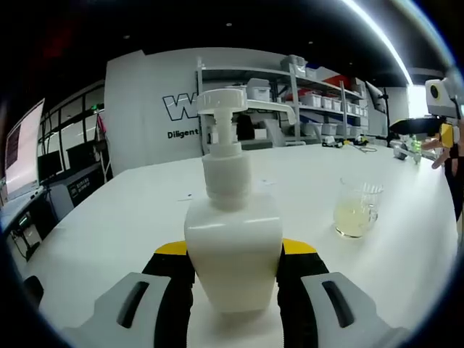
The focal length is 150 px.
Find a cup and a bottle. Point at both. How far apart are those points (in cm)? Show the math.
Cup: pixel (350, 228), depth ≈ 17.9 cm
Bottle: pixel (234, 224), depth ≈ 8.0 cm
Difference across the image ≈ 18.8 cm
Depth difference = 17.9 − 8.0 = 9.9 cm
Straight-line distance = √(difference across the image² + depth difference²) = √(18.8² + 9.9²) = 21.2 cm
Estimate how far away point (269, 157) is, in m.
0.813
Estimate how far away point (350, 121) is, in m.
3.067
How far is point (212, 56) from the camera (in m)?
2.167
